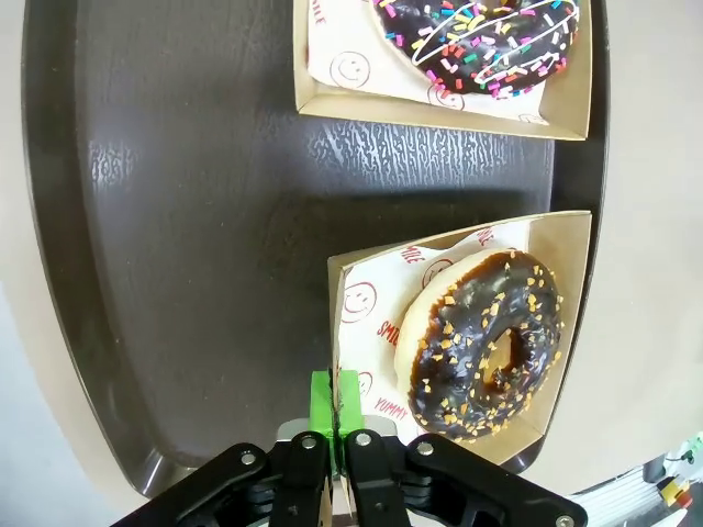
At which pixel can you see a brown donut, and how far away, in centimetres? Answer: <482, 347>, 15.1 centimeters
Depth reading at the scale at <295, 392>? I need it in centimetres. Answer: can't see any scale
